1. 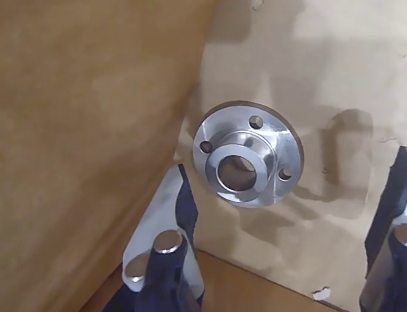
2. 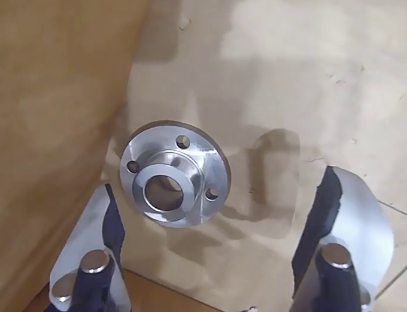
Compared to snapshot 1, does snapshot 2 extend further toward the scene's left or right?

Right

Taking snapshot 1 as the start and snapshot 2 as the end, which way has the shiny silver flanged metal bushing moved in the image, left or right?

Left

